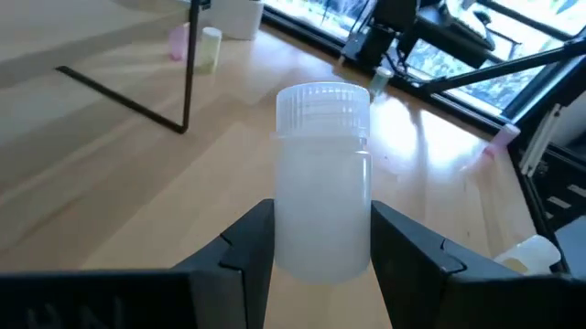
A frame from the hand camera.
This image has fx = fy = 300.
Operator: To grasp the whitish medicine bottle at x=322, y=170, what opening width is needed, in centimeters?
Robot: 3.0 centimeters
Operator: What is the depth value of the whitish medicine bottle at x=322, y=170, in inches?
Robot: 3.4 inches
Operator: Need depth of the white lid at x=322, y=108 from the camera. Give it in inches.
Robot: 3.5 inches
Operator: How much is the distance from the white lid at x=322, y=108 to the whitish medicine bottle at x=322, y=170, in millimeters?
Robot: 19 millimeters
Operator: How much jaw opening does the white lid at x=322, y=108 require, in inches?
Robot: 0.6 inches
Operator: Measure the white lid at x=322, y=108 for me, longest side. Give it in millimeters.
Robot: 29 millimeters
